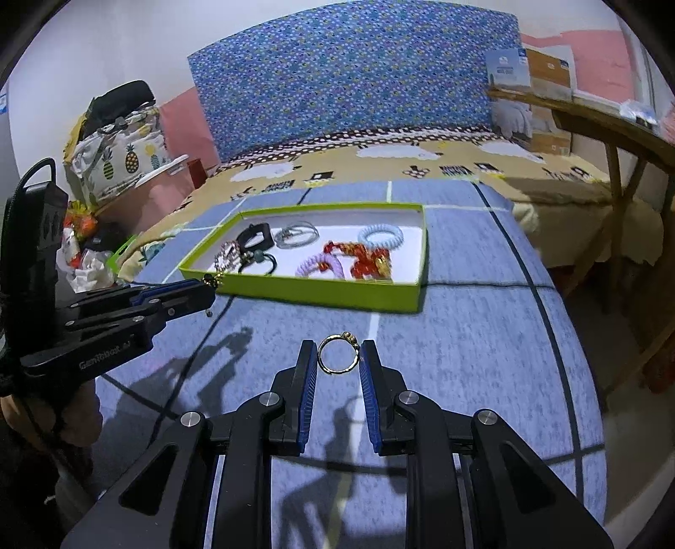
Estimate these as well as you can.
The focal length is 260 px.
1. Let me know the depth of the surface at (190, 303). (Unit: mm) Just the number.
159
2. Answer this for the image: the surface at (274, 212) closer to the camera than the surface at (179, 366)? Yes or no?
No
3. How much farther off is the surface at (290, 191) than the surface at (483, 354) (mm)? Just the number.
333
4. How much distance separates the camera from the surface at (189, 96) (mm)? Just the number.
1120
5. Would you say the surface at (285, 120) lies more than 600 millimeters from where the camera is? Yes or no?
Yes
